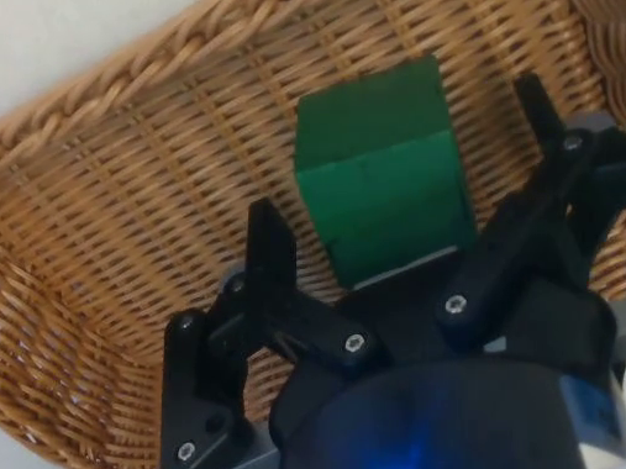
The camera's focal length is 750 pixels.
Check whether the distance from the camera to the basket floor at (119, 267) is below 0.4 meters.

Yes

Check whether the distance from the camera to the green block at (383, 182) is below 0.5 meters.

Yes

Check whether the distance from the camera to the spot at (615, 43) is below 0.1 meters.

No

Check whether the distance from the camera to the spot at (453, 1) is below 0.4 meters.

Yes

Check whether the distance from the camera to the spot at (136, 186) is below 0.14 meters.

No

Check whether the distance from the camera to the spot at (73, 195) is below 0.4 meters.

Yes

